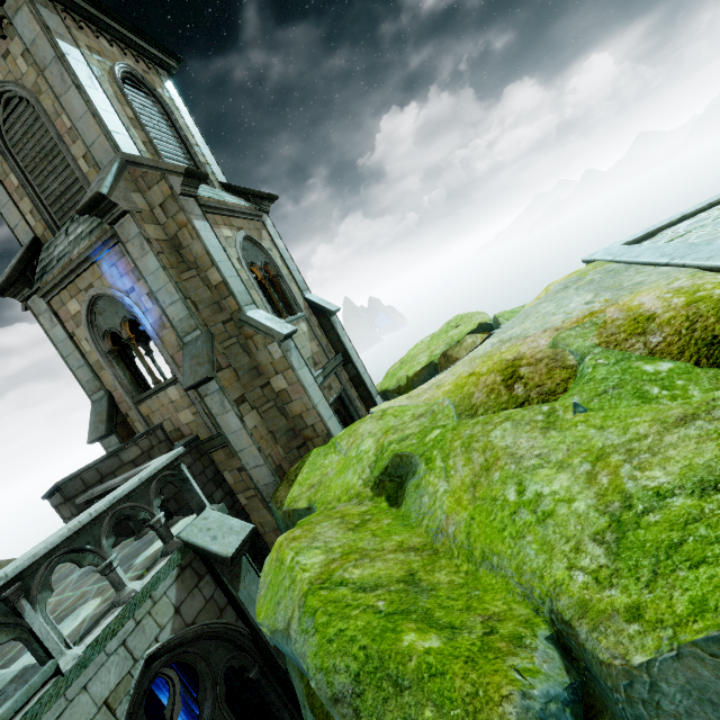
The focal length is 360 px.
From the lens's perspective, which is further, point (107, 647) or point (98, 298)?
point (98, 298)

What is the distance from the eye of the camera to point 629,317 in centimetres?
507

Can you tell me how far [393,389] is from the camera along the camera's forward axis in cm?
1571

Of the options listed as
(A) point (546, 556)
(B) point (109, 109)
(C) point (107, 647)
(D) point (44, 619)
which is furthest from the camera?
(B) point (109, 109)

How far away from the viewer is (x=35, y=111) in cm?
977

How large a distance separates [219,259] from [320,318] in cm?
469

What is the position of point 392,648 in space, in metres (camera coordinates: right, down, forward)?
(0.23, 2.08, 2.60)

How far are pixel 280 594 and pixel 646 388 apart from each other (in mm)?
4807

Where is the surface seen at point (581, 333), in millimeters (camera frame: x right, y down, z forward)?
(3281, -392, 5344)

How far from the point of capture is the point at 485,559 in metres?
3.34

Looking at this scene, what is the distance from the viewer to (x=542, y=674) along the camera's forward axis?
2.32 meters

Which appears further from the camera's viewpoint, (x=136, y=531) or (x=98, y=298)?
(x=98, y=298)

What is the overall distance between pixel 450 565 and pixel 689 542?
1986 mm

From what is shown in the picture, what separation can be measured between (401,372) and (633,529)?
13.3m

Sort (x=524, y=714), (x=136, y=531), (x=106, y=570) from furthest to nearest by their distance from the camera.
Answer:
(x=136, y=531)
(x=106, y=570)
(x=524, y=714)

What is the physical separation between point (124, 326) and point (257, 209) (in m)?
6.13

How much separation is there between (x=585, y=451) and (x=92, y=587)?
750cm

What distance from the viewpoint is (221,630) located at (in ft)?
19.3

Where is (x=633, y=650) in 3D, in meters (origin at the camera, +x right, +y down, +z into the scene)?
(1.63, 1.73, 2.14)

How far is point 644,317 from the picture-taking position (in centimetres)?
489

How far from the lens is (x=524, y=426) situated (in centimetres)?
412

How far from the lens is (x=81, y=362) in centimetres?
1069

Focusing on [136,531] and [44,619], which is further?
[136,531]
